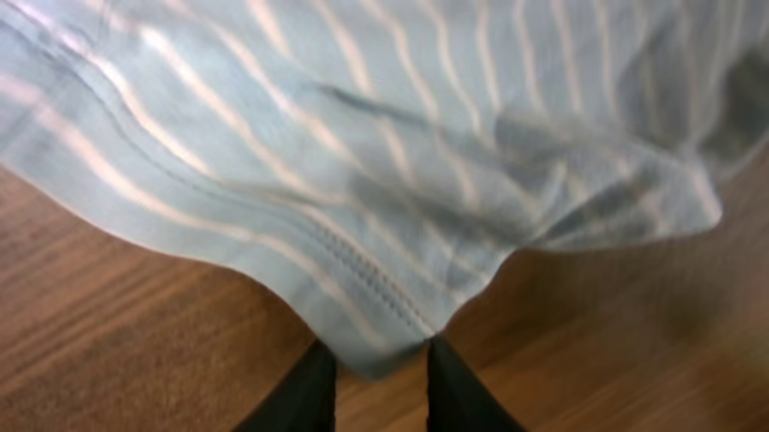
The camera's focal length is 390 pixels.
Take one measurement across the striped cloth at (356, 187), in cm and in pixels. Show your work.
Real span ≈ 17.7 cm
Edge pixels: (40, 187), (713, 187)
Apparent span = 713 − 40 = 673 px
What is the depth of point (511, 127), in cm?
9.6
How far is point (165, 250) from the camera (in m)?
0.084
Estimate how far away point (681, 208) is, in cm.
12.3
